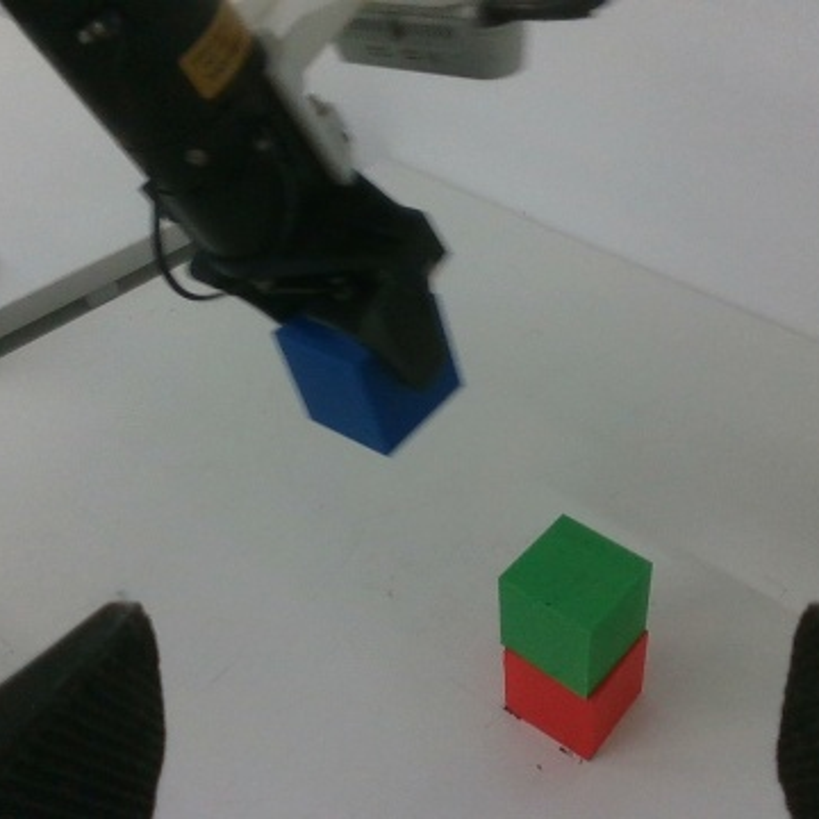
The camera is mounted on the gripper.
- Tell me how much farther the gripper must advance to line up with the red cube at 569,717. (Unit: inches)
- Something like 12.3 in.
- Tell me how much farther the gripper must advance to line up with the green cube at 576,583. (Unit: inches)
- Something like 11.9 in.
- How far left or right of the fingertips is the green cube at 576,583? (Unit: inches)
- 2.6 in to the right or so.
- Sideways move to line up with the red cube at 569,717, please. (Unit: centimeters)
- Just about 6.8 cm to the right.
